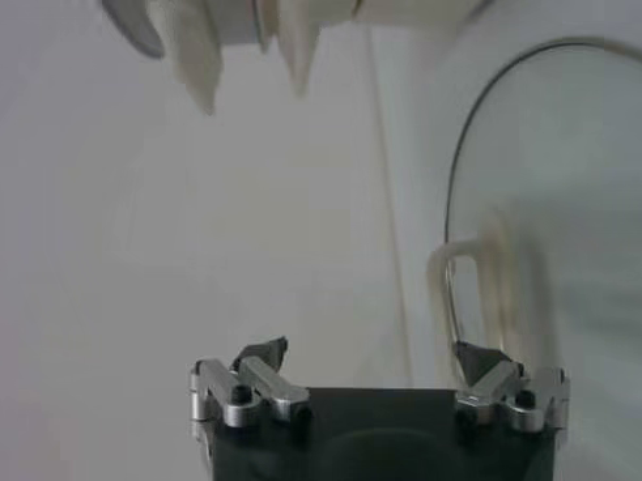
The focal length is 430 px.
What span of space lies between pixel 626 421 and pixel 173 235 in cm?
51.6

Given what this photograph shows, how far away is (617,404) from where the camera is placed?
0.20 metres

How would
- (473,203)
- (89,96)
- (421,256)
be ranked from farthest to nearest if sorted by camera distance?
1. (89,96)
2. (421,256)
3. (473,203)

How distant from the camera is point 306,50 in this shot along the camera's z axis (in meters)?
0.22

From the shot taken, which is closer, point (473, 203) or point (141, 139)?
point (473, 203)

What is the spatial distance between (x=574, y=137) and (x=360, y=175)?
384 millimetres

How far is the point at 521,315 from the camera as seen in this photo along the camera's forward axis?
286 mm

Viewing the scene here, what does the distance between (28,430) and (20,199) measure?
0.29 metres

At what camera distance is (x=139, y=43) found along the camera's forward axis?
9.62 inches

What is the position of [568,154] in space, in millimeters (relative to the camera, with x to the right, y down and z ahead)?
(129, -45, 216)

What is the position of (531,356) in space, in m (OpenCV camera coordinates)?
(0.143, 0.078, 0.280)

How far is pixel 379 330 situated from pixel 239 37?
0.44m

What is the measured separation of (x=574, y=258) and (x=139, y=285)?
1.686 ft

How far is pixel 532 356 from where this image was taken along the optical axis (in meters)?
0.28

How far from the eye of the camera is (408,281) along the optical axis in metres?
0.55

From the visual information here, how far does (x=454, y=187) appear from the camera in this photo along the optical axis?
0.36m

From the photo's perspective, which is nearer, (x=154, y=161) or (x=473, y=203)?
(x=473, y=203)

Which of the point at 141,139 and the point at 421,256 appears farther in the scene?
the point at 141,139

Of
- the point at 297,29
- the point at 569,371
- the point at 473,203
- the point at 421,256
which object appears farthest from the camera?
the point at 421,256

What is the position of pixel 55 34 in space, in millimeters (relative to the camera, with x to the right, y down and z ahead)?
(-323, -251, 552)

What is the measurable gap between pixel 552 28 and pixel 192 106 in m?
0.46

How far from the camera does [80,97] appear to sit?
1.832 feet

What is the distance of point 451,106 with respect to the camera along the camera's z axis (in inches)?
13.48
